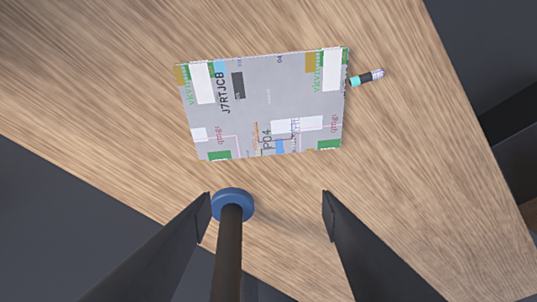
Report the spot at pixel 341,92's offset above or below the gripper's aim line in the gripper's own frame.
A. 0.04 m down
B. 0.04 m up
B
Next target the book: what gripper-frame move gets the fingertips there?
A. 0.01 m to the left, 0.02 m down and 0.28 m forward
B. 0.01 m to the left, 0.02 m up and 0.28 m forward
B
I need to point straight at the battery. How much left/right, how much up/down?
A. 0.14 m to the left and 0.06 m down
B. 0.14 m to the left and 0.06 m up
C. 0.14 m to the right and 0.06 m down
D. 0.14 m to the right and 0.06 m up
D
Give the sideways, vertical and forward/back distances from the fingertips to the spot at pixel 79,23.
A. 0.25 m to the right, 0.13 m down and 0.24 m forward
B. 0.25 m to the right, 0.13 m up and 0.24 m forward
C. 0.25 m to the left, 0.13 m down and 0.24 m forward
D. 0.25 m to the left, 0.13 m up and 0.24 m forward
D
Quick check: fingertips to the battery, along the approach axis, how far?
A. 0.28 m
B. 0.58 m
A
how far is the spot at pixel 132,101 off the gripper centerline, left or right?
A. 0.21 m to the left
B. 0.21 m to the right
A
The spot at pixel 341,92: left or right of the hand?
A. right
B. left
A
